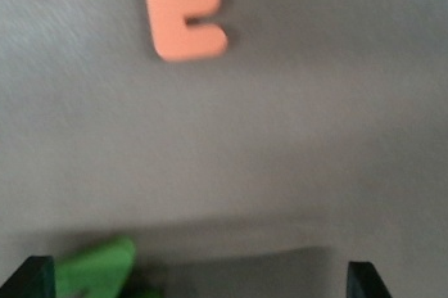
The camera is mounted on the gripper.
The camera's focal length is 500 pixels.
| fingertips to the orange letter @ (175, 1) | 92 millimetres |
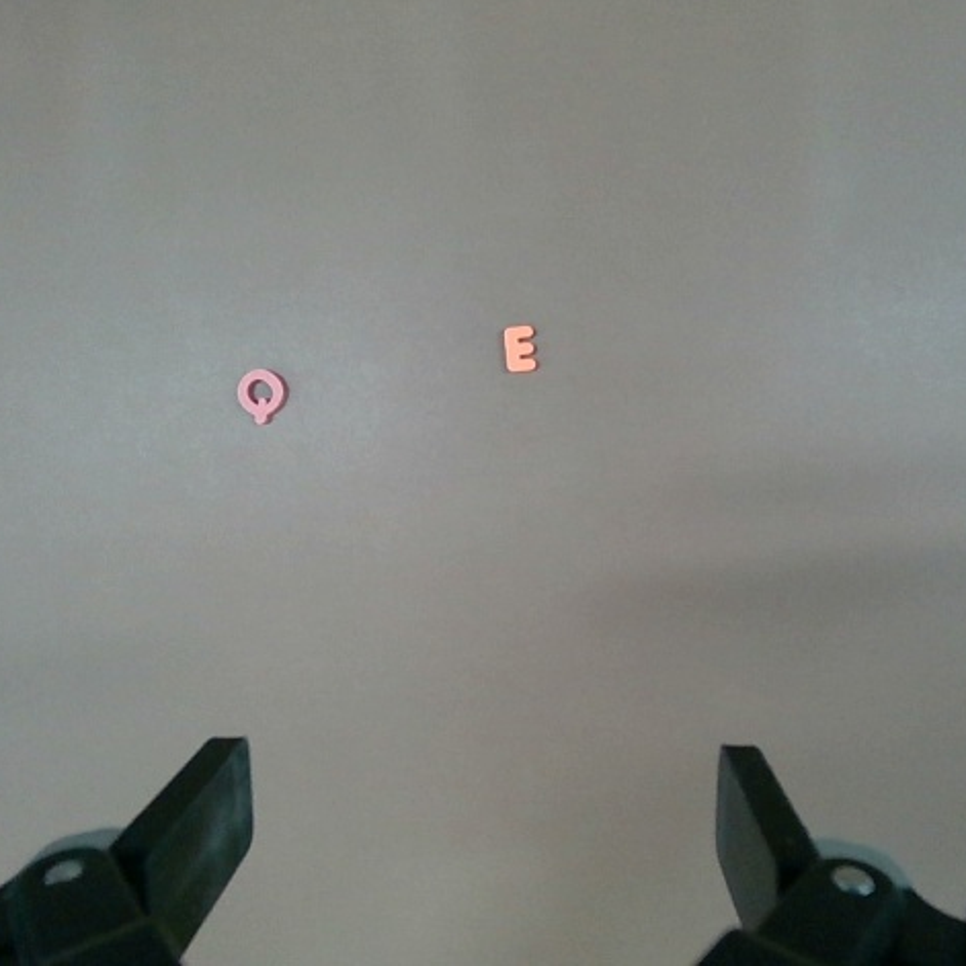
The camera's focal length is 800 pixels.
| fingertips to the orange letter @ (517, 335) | 442 millimetres |
